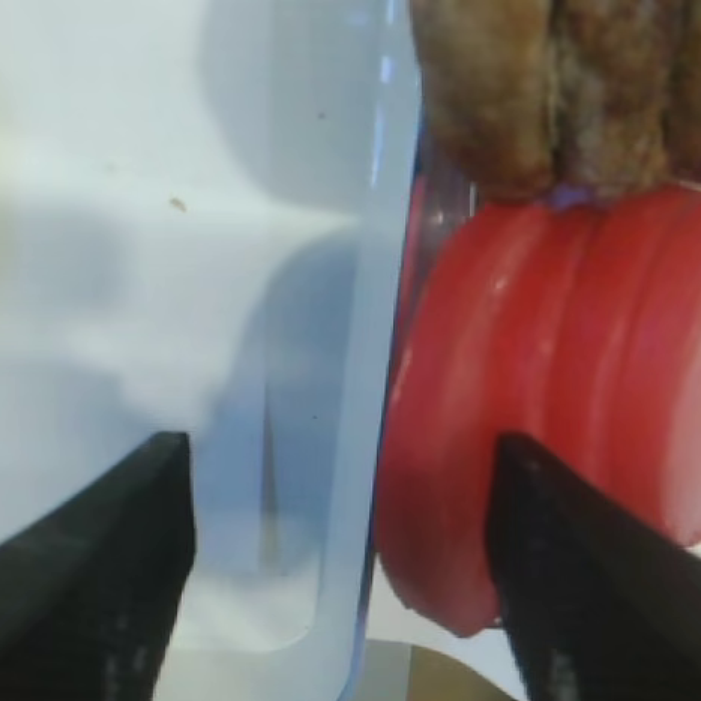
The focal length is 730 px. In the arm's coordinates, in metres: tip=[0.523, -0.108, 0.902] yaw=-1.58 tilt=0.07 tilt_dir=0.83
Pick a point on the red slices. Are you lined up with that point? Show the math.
Red slices: pixel (596, 377)
Spot straight below the gripper: (354, 347)
Gap right in the picture ≈ 0.043 m
Gap up in the picture ≈ 0.018 m (measured parallel to the ground, though from here the point appears below the landing spot)
Picture right, in the arm's axes = (cos(yaw), sin(yaw)) = (cos(-1.58), sin(-1.58)) = (-0.009, -1.000)
Picture up, in the arm's axes = (-sin(yaw), cos(yaw)) = (1.000, -0.009)
Move = gap right × picture right + gap up × picture up = 0.043 × (-0.009, -1.000) + 0.018 × (1.000, -0.009) = (0.018, -0.043) m
Goal = tip + move = (0.523, -0.108) + (0.018, -0.043) = (0.541, -0.151) m
Distance to move = √(0.018² + (-0.043)²) = 0.047 m
Lined up (within 0.02 m)? 0.047 ≥ 0.02, so no
